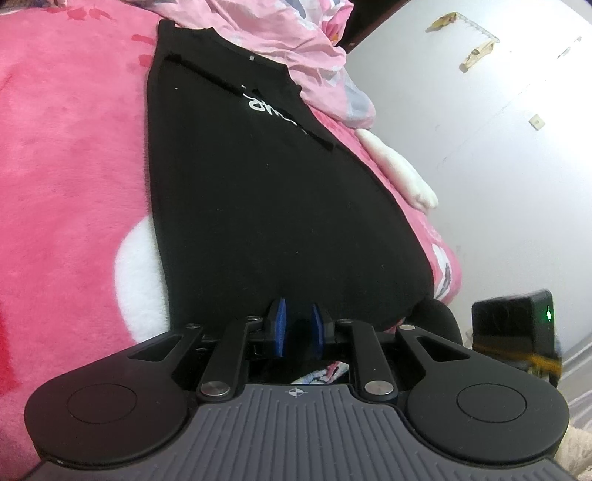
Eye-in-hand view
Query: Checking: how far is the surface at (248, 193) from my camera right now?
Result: 21.0 cm
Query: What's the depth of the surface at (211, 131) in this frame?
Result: 22.7 cm
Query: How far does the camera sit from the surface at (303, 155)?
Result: 35.0 cm
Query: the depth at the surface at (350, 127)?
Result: 86.3 cm
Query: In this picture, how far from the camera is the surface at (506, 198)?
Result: 124.2 cm
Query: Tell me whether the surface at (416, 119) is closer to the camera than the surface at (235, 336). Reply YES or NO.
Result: NO
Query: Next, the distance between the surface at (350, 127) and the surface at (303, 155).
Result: 60.6 cm
